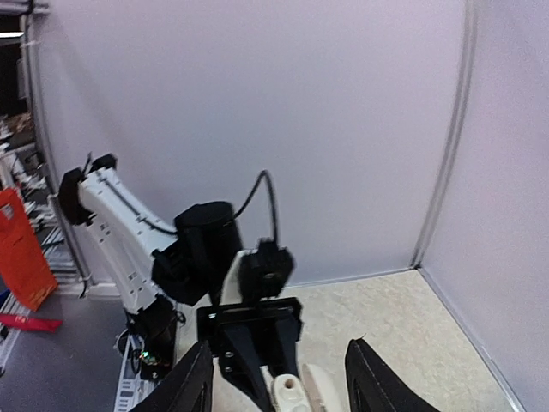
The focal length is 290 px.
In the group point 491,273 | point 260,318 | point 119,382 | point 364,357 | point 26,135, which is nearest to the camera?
point 364,357

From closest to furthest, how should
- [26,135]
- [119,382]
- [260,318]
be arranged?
[260,318], [119,382], [26,135]

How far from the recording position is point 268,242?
21.5 cm

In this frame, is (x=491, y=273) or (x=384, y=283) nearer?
(x=491, y=273)

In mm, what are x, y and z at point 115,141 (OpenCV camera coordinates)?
(-349, -138, 562)

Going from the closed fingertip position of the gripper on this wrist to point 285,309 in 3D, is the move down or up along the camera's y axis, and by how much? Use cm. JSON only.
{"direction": "down", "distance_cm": 4.4}

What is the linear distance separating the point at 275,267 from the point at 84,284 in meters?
0.752

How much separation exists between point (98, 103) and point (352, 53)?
0.554 meters

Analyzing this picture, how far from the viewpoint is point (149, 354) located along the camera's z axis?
0.505 metres

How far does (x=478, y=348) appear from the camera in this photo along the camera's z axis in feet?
1.843

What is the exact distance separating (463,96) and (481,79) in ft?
0.245

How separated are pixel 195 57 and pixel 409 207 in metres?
0.680

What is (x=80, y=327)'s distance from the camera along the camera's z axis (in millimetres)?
577

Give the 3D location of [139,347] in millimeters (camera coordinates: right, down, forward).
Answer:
(-276, 288, 501)

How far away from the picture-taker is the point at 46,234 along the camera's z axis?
0.898m

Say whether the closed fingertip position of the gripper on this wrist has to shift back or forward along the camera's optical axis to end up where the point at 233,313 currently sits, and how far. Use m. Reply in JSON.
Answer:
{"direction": "forward", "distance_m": 0.150}

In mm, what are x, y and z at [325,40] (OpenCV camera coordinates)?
(103, -339, 536)

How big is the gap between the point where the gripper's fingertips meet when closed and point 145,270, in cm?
32.5

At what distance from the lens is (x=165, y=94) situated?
0.537m

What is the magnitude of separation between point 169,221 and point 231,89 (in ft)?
1.112

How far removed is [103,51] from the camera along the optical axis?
468 mm

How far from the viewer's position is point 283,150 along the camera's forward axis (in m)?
0.641

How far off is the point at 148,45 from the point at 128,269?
0.430m

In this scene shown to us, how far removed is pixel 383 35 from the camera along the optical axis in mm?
542

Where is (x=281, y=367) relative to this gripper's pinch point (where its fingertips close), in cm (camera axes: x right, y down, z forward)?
(0.4, 8.3, 12.4)

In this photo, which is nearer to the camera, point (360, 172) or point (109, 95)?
point (109, 95)

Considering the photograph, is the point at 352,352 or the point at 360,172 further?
the point at 360,172
